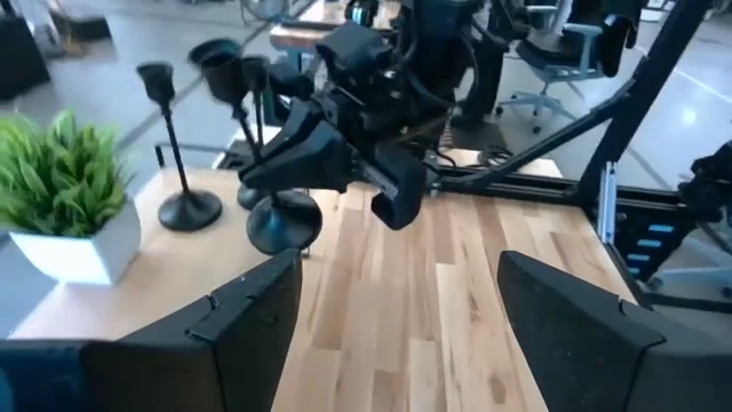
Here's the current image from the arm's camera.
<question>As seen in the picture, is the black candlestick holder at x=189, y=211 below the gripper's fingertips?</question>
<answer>No.</answer>
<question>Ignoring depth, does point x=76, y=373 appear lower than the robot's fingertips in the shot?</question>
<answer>Yes.</answer>
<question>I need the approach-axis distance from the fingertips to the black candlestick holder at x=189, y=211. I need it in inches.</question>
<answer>11.5 in or so.</answer>
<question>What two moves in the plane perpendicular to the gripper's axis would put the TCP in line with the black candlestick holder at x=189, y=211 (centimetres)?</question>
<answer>It's 21.4 cm to the left and 8.8 cm down in the gripper's frame.</answer>
